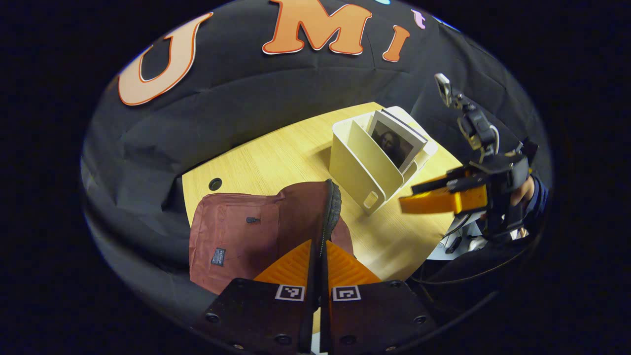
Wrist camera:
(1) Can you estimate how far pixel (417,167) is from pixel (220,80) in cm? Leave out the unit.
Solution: 63.4
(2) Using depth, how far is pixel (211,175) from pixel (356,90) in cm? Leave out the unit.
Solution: 80.2
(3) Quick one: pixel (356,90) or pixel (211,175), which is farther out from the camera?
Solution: pixel (356,90)
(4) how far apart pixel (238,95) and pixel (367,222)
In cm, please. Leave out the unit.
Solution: 58.3
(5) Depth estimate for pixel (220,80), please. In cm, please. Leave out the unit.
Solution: 28.2
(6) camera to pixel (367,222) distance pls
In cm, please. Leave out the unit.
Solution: 44.0
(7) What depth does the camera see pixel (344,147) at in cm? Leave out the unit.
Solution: 38.2
